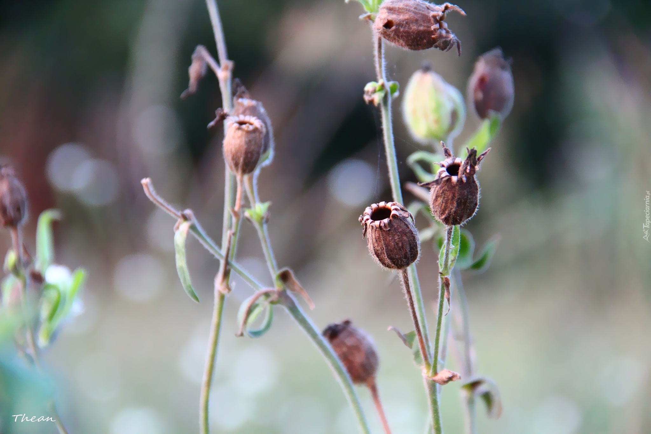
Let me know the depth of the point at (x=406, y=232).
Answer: roughly 13.2 cm
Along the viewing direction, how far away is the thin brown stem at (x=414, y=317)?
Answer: roughly 13.2 cm
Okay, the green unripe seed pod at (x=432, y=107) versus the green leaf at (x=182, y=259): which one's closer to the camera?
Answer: the green leaf
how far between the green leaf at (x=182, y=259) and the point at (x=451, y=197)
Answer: roughly 5.3 cm
